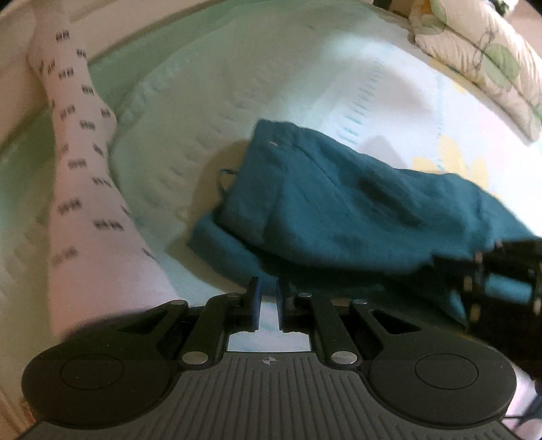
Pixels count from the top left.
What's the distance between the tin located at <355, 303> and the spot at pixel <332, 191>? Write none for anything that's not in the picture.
none
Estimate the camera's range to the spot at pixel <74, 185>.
16 centimetres
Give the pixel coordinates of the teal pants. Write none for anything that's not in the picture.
<341, 207>
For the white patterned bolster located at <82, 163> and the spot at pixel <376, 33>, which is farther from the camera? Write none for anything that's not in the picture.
The spot at pixel <376, 33>
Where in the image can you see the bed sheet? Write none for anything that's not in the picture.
<272, 85>
